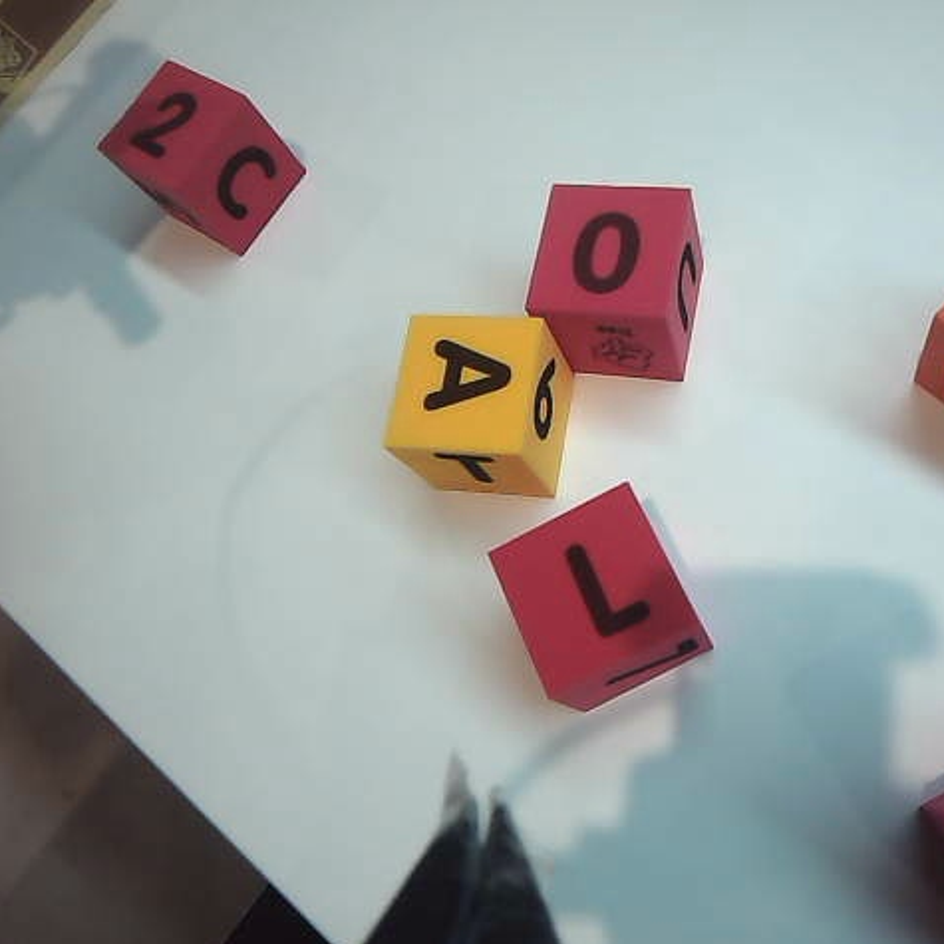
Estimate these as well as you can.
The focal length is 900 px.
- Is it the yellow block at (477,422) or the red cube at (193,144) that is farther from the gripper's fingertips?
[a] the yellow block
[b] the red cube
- [b] the red cube
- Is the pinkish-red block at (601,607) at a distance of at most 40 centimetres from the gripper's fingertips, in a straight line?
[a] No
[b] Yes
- [b] Yes
